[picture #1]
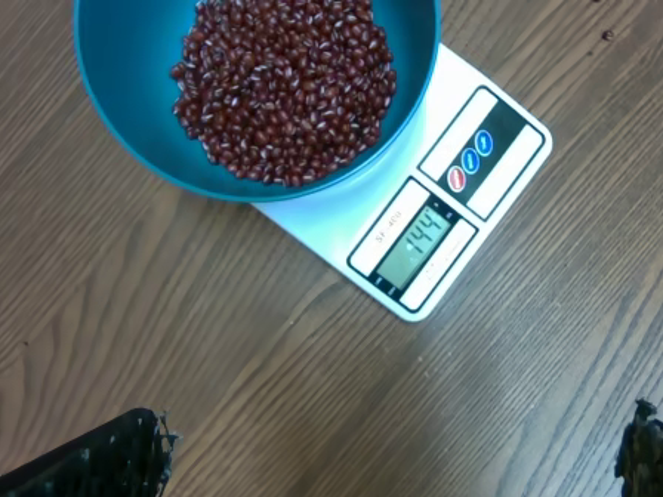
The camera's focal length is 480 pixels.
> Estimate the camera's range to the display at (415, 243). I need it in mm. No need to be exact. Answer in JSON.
{"answer_mm": 300}
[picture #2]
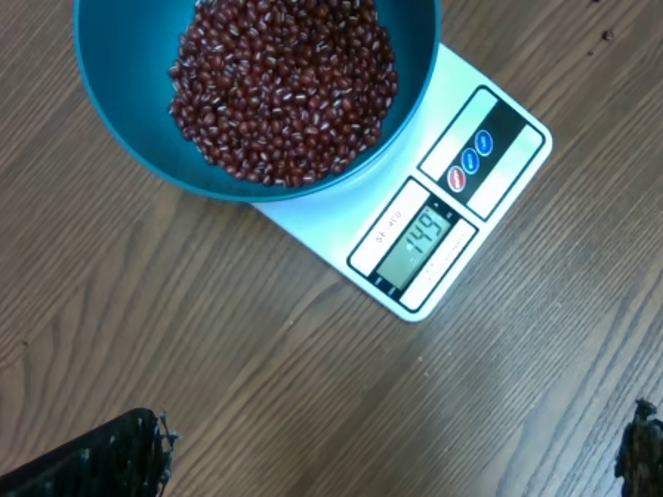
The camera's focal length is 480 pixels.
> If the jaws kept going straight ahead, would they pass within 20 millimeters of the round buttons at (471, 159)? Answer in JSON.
{"answer": false}
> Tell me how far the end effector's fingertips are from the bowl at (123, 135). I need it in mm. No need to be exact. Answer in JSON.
{"answer_mm": 198}
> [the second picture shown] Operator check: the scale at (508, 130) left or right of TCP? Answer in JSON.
{"answer": "right"}
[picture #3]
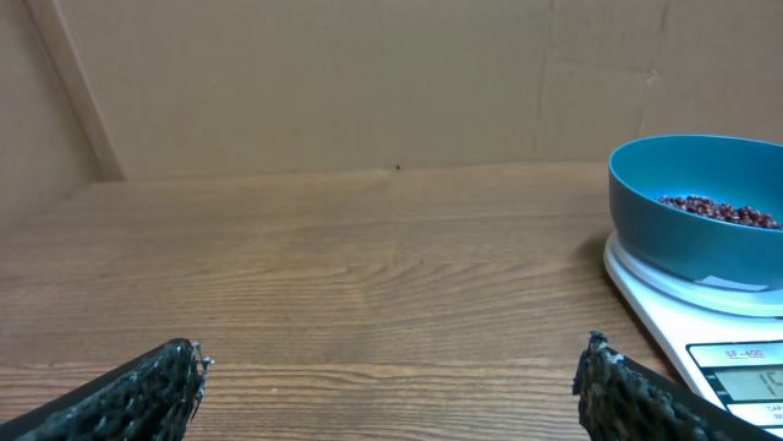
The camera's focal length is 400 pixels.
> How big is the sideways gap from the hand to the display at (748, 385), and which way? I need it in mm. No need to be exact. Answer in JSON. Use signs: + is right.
{"right_mm": 218}
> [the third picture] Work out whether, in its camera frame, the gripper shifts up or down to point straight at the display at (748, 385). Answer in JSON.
{"answer": "down"}
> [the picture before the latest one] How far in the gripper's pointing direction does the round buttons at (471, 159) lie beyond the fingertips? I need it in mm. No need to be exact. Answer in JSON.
{"answer_mm": 230}
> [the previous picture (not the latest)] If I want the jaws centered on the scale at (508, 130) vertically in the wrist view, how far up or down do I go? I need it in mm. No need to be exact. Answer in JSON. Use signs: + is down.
{"down_mm": -16}
